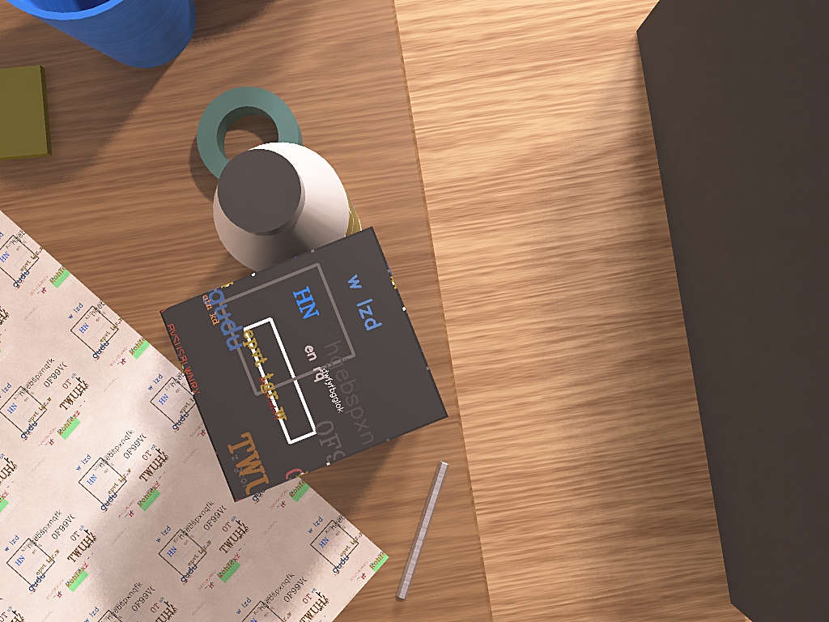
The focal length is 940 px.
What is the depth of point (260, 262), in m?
0.38
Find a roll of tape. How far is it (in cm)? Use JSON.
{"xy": [235, 109], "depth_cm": 48.5}
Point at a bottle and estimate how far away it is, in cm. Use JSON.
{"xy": [280, 205], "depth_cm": 33.4}
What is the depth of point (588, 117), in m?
1.29
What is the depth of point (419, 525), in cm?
49.5
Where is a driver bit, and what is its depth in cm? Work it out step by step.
Location: (423, 530)
Opposite edges: (401, 598), (444, 462)
Span in the image = √((444 - 401)² + (598 - 462)²) = 143 px
Real span ≈ 7.5 cm
Depth = focal length · real span / span in the image = 940 · 7.5 / 143 = 49.3 cm
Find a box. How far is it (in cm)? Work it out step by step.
Location: (303, 364)
Opposite edges: (197, 406), (410, 321)
Span in the image = √((410 - 197)² + (406 - 321)²) = 229 px
Real span ≈ 7.4 cm
Depth = focal length · real span / span in the image = 940 · 7.4 / 229 = 30.4 cm
